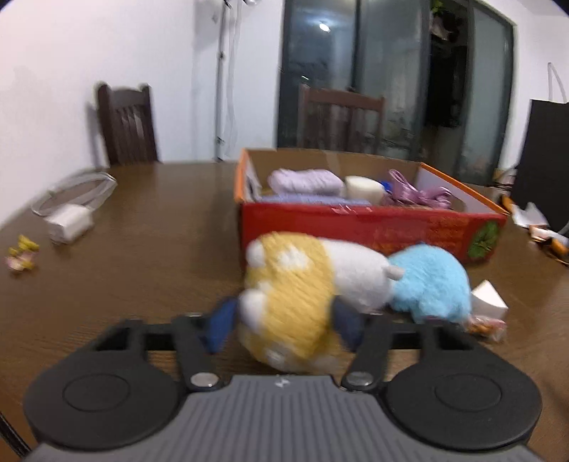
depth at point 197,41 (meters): 1.351
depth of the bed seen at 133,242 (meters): not in the image
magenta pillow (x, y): no magenta pillow in this image
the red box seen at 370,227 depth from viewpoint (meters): 0.225
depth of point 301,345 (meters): 0.128
